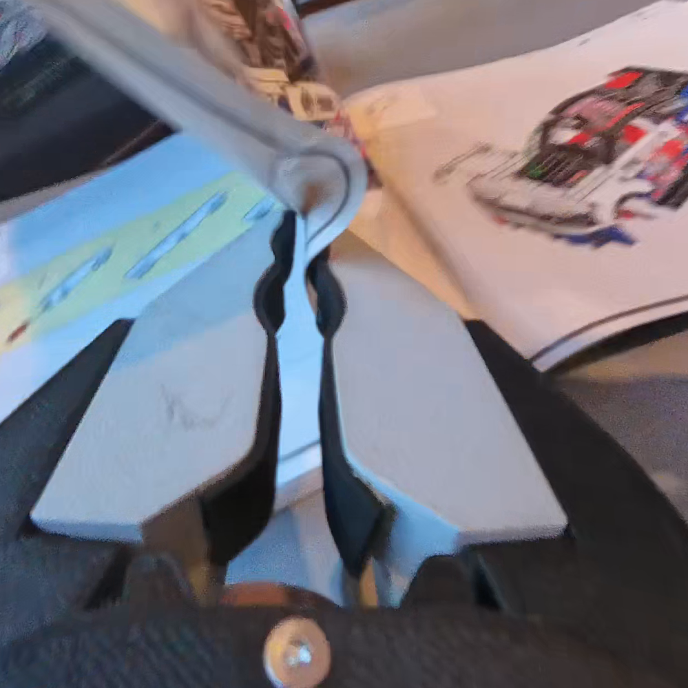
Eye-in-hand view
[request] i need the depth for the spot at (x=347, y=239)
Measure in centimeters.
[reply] It's 11.7 cm away.
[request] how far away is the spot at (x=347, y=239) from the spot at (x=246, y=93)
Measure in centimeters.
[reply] Close to 4.2 cm.
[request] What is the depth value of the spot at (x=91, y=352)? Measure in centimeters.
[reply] Around 8.7 cm.
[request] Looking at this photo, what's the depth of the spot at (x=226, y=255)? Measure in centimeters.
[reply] 11.0 cm, roughly.
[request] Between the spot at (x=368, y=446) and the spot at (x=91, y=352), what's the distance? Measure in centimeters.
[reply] I get 4.6 cm.
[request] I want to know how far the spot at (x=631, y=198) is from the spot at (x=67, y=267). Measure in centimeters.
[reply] Close to 28.0 cm.
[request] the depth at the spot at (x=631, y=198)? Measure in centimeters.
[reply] 28.3 cm from the camera.
